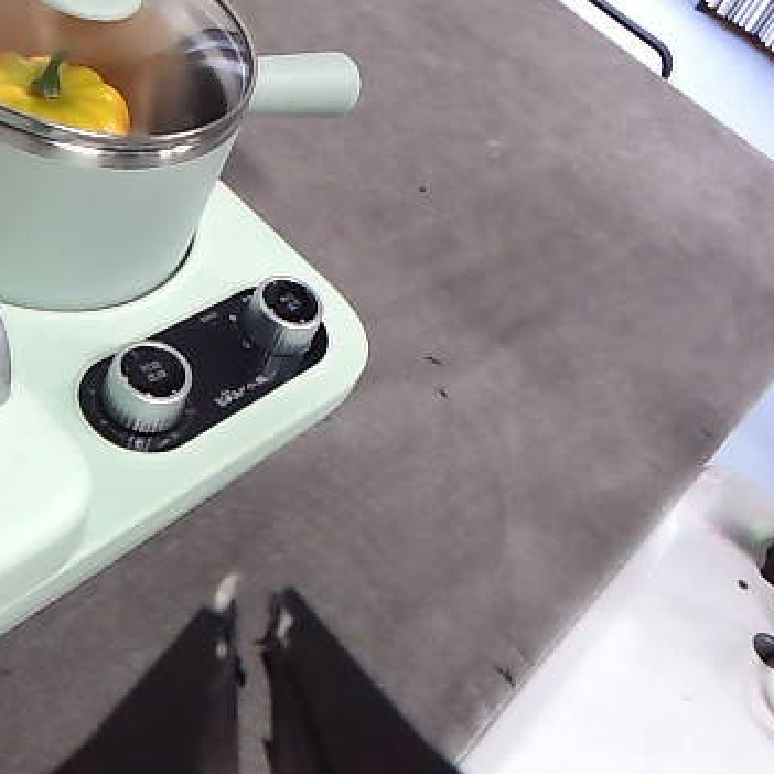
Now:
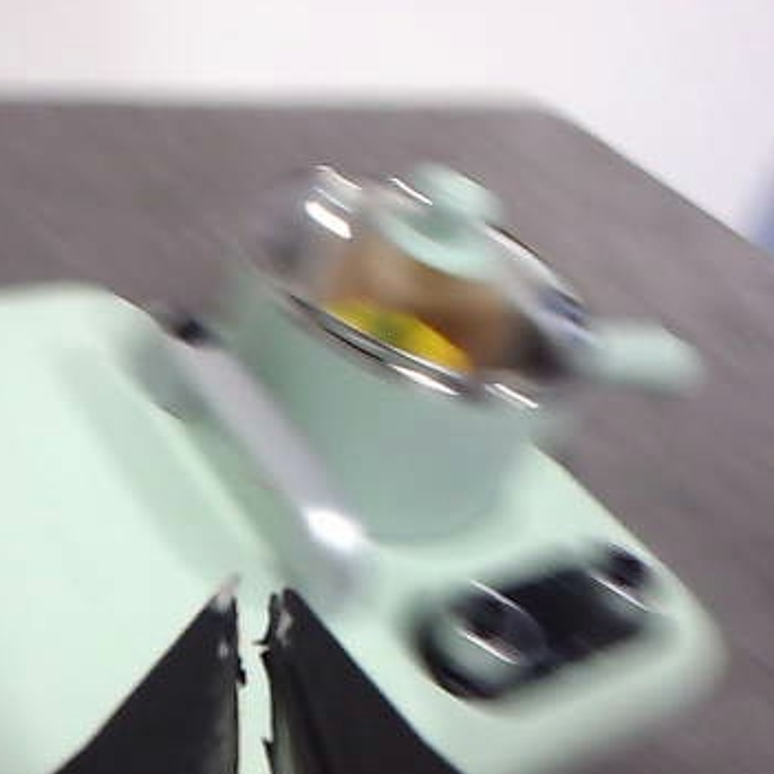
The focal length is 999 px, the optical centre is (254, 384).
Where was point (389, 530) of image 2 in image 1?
[64, 295]
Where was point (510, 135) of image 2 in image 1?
out of view
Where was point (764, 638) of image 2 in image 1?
[432, 330]
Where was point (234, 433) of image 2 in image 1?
out of view
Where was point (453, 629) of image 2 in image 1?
[132, 392]
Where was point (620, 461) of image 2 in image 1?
[314, 177]
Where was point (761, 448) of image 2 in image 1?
[446, 146]
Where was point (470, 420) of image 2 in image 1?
[119, 185]
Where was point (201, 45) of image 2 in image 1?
out of view
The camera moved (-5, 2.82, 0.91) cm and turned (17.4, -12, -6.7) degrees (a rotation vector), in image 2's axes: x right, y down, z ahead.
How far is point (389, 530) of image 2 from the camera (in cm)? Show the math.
Same point in image 1: (64, 295)
Lens distortion: small
Corrected for the turn = (64, 295) rotated by (-17.4, 12, 6.7) degrees = (269, 592)
Parallax in x = 269 - 389 = -120 px
Pixels from centre = 269 - 254 = 15 px
Depth = (focal length * move right - pixels from centre * move ahead) / parallax = (999 * (-5) - 15 * 0.91) / (-120) = (-4995 - 13.65) / (-120) = -5008.65 / (-120) = 41.7 cm
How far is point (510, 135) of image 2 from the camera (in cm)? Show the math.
Same point in image 1: out of view, so can't triangulate
Depth ≈ 105.2 cm
